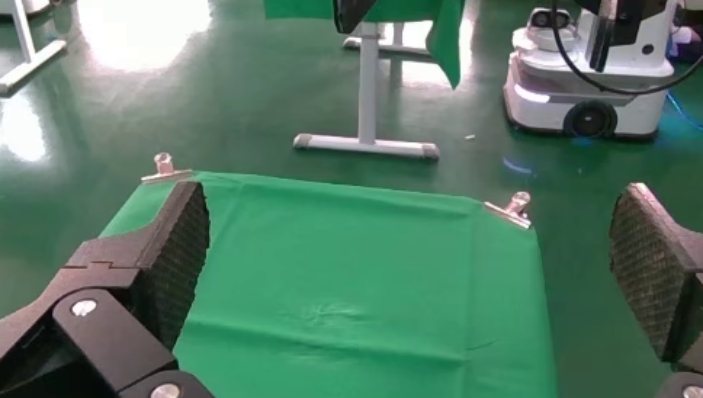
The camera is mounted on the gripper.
Q: Can you tell how far the point at (292, 340) is from the camera?
A: That's 72 cm.
Q: Is the point at (32, 34) farther from the camera than the point at (18, 140)?
A: Yes
Q: Measure the straight-line distance from the point at (292, 340) to the point at (39, 249).
A: roughly 159 cm
Q: Depth to the point at (440, 237), please.
A: Estimated at 87 cm.
Q: Estimate how far from the lens the point at (77, 176) is.
A: The camera is 233 cm from the point at (77, 176).
Q: Estimate the camera's range to the point at (384, 60).
A: Around 308 cm.
